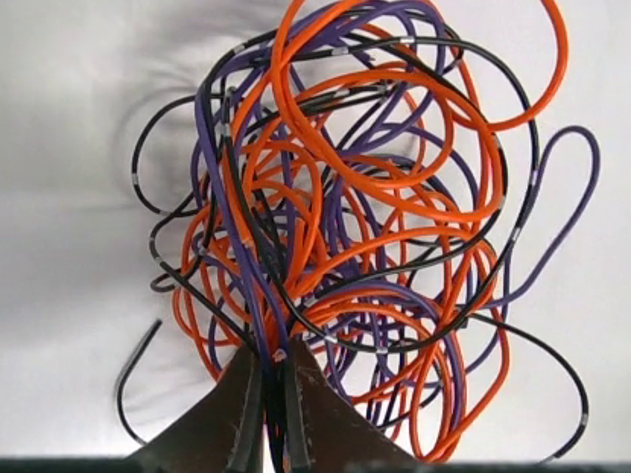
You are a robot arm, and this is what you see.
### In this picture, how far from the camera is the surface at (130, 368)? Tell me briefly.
Maybe 175 millimeters.

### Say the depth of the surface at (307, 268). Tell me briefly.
Around 144 millimeters.

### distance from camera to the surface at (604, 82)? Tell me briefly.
236 millimeters.

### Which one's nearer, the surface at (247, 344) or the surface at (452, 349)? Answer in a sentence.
That's the surface at (247, 344).

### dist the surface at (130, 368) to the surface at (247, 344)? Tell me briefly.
About 59 millimeters apart.

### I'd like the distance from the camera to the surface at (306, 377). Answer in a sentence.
The camera is 111 millimeters from the surface at (306, 377).

